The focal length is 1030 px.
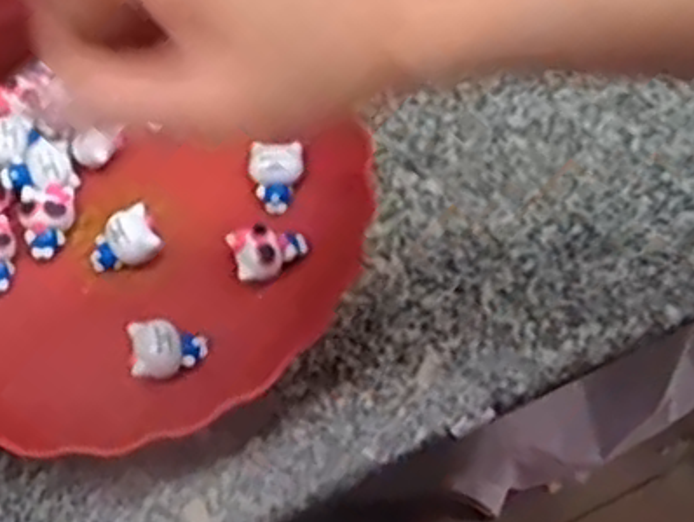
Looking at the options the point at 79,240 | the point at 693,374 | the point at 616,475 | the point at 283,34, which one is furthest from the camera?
the point at 616,475

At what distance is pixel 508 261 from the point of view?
1.637 feet

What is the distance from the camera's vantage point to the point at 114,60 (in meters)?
0.293

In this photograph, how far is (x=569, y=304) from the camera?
48.8cm

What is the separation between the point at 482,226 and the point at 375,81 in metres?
0.224

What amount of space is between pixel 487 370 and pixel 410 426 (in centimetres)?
4.5

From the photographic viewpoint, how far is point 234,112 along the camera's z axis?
289 millimetres

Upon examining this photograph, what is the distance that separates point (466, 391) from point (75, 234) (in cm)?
20.4

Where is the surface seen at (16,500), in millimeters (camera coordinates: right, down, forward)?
(-146, 106, 452)

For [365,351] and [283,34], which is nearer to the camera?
[283,34]

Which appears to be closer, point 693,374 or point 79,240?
point 79,240

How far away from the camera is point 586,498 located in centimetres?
115.8

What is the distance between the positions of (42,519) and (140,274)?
12.2 centimetres

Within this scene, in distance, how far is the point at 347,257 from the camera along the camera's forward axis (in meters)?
0.495

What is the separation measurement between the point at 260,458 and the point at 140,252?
113 mm

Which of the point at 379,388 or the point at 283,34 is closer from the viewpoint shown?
the point at 283,34

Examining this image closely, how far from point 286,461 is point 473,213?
154 millimetres

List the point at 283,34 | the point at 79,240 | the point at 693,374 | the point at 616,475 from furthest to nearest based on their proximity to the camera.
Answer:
the point at 616,475 → the point at 693,374 → the point at 79,240 → the point at 283,34

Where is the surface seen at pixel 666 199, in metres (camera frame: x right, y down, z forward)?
(0.158, -0.030, 0.512)

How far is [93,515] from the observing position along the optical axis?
0.448m

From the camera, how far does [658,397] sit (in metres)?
1.029

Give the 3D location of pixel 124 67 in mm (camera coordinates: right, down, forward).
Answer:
(-63, -55, 292)

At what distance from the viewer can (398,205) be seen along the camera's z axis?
51.3cm
